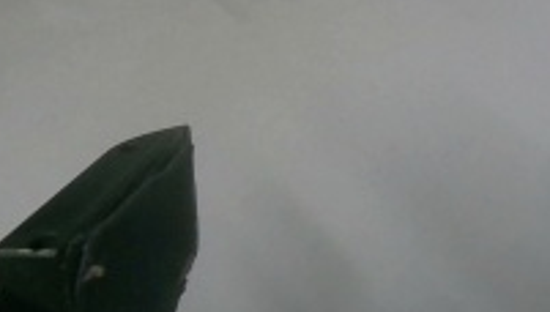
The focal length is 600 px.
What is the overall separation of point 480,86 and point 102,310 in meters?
0.141

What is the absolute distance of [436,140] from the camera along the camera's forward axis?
17.0 centimetres

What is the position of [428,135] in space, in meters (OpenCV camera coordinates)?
(0.046, -0.006, 0.171)

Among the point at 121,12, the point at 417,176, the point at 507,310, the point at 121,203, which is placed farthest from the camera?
the point at 121,12

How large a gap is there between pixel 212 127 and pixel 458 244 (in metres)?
0.083

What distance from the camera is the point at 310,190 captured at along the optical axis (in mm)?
169

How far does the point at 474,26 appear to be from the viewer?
0.633 ft

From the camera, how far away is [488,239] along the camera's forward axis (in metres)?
0.149

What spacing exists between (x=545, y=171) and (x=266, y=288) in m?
0.082

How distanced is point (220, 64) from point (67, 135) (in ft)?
0.173

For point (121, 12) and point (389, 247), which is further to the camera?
point (121, 12)

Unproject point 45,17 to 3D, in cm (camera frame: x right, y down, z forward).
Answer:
(-8.5, -5.2, 23.6)

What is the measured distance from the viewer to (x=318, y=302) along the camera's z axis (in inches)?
5.89

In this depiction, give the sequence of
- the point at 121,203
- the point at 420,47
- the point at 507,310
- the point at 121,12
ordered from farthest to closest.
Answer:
the point at 121,12 → the point at 420,47 → the point at 507,310 → the point at 121,203

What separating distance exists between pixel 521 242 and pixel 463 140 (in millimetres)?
35

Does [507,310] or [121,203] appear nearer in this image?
[121,203]

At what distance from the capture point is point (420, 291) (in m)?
0.145

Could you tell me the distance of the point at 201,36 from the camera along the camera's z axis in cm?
21.4

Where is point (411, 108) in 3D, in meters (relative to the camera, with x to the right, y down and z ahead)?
(0.042, -0.015, 0.178)

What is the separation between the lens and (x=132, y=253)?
0.250 feet

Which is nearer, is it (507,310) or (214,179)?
(507,310)

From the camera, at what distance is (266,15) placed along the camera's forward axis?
0.215 metres
